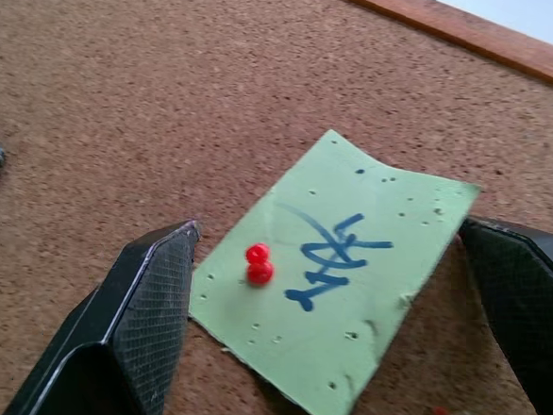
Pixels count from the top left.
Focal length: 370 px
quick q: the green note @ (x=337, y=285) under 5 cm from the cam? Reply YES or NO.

NO

